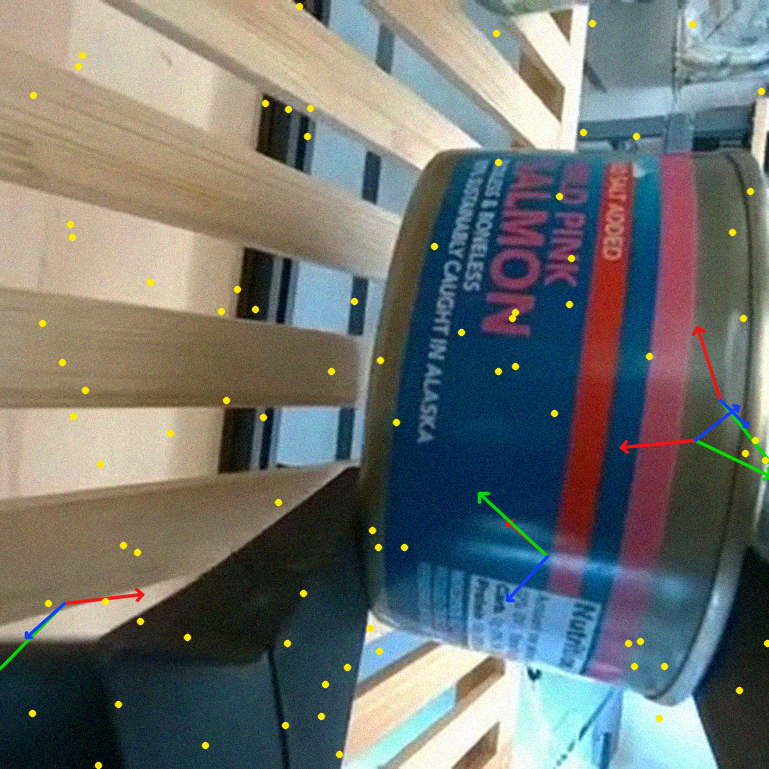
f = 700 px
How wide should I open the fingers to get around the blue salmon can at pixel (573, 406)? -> The span of the blue salmon can at pixel (573, 406) from edge to edge is 47 mm.
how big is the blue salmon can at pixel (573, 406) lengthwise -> The longest visible dimension of the blue salmon can at pixel (573, 406) is 69 mm.
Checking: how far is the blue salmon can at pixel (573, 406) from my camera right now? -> Seen from the camera, the blue salmon can at pixel (573, 406) lies at a depth of 81 mm.
